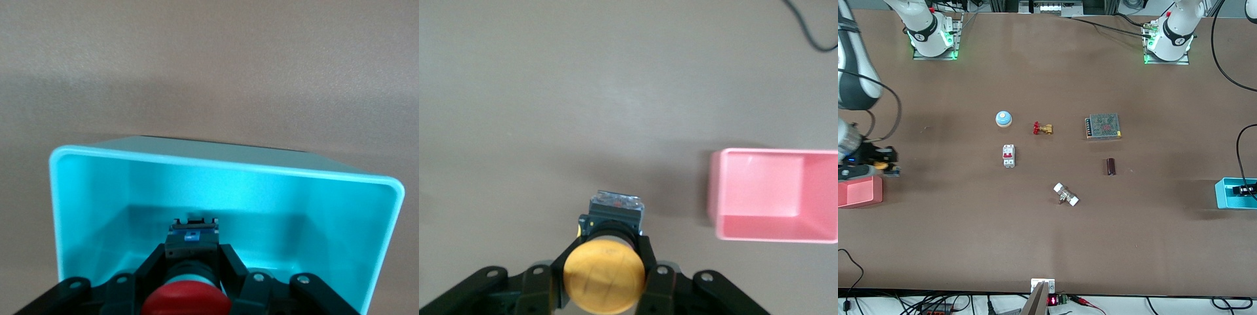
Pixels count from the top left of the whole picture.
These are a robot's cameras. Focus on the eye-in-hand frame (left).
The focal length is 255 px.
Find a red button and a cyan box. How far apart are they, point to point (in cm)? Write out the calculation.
Red button: at (187, 300), depth ≈ 10.2 cm
Cyan box: at (223, 164), depth ≈ 10.1 cm
Difference in the image plane ≈ 5.7 cm
Depth difference = 10.2 - 10.1 = 0.1 cm
Straight-line distance = sqrt(difference in the image plane^2 + depth difference^2) = sqrt(5.7^2 + 0.1^2) = 5.7 cm
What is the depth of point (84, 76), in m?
0.157
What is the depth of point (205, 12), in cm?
14.7
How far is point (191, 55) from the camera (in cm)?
15.4
